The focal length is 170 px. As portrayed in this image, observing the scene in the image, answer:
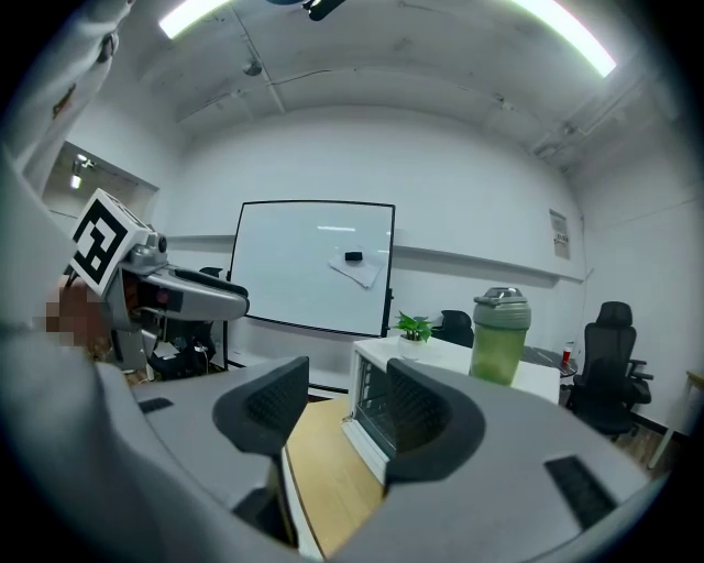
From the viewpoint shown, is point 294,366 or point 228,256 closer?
point 294,366

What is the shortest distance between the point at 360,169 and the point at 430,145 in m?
0.785

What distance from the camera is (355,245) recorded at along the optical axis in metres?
1.095

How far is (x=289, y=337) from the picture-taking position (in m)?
1.377

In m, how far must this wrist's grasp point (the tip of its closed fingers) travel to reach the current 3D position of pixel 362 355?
0.325

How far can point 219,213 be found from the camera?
1.379 meters

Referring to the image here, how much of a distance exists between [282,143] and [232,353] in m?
2.255

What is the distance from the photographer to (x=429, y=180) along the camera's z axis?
1.261 meters

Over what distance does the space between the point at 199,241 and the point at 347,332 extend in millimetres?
1871

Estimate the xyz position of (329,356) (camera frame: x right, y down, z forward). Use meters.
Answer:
(-0.186, 0.698, 1.347)

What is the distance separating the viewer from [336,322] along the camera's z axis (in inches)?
42.15

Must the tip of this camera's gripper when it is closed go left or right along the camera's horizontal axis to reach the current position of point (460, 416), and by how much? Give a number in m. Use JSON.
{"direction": "right", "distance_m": 0.043}

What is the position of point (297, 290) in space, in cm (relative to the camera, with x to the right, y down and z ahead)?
(-36.6, 9.8, 110.2)

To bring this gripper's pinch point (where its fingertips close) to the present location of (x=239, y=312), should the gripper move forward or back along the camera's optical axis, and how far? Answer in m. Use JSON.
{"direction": "forward", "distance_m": 0.039}

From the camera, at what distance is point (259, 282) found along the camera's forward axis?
3.697 ft

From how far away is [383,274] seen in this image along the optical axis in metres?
1.072

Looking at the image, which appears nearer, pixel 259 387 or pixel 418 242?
pixel 259 387

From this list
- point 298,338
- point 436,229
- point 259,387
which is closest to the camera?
point 259,387

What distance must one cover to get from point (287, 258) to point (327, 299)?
403 mm

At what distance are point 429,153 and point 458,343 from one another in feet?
5.676

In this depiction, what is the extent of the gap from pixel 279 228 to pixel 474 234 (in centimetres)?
158.9

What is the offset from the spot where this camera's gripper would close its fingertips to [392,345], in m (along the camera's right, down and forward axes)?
(0.113, 0.125, 0.293)

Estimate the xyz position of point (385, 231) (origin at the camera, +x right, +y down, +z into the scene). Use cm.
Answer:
(23.6, -30.8, 109.1)

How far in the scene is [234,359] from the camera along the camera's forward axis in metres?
1.401

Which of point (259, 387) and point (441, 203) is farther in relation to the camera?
point (441, 203)

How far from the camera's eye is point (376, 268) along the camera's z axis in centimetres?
107.6

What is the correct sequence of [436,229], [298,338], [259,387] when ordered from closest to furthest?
[259,387], [436,229], [298,338]
